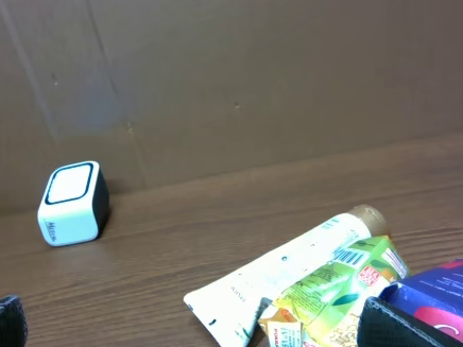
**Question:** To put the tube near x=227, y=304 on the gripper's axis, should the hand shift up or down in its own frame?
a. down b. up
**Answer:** a

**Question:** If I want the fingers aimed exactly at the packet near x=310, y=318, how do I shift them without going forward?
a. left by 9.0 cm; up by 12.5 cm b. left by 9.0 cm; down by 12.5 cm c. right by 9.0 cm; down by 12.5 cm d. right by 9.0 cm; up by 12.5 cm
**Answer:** c

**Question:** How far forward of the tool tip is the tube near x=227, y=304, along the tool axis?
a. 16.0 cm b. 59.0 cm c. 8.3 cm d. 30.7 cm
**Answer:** a

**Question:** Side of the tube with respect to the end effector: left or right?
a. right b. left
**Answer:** a

